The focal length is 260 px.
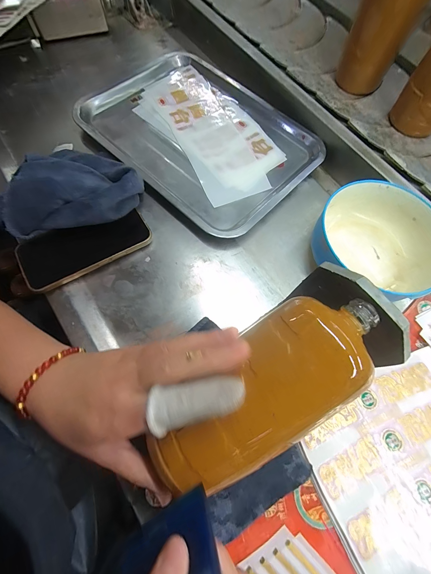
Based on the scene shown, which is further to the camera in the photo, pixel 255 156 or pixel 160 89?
pixel 160 89

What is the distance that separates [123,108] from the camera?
444mm

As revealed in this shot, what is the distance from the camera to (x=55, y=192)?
306 mm

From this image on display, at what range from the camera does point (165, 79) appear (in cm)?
47.1

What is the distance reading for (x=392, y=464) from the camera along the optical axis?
0.26 m

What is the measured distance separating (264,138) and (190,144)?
12.5cm

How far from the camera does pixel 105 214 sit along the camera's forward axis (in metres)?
0.32

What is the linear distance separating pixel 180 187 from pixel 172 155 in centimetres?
6.7

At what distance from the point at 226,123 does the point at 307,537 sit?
21.91 inches

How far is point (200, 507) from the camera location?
0.15 m

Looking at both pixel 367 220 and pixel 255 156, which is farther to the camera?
pixel 255 156

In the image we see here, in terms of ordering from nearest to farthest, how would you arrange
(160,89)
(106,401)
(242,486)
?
(106,401) → (242,486) → (160,89)

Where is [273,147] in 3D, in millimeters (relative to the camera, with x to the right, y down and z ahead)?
(96, -233, 430)

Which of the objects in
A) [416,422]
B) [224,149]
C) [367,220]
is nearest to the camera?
[416,422]

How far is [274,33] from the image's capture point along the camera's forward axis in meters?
0.51

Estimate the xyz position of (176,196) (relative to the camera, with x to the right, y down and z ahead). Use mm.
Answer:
(-57, -131, 372)

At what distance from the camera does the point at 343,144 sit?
396mm

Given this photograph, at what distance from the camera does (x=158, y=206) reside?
37.2cm

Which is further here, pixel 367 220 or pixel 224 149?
pixel 224 149

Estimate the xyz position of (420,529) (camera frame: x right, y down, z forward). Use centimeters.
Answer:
(19.4, 23.1, 24.5)

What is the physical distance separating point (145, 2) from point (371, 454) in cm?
88.7

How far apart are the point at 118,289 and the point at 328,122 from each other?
1.312 ft

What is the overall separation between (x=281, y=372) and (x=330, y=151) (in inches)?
15.42
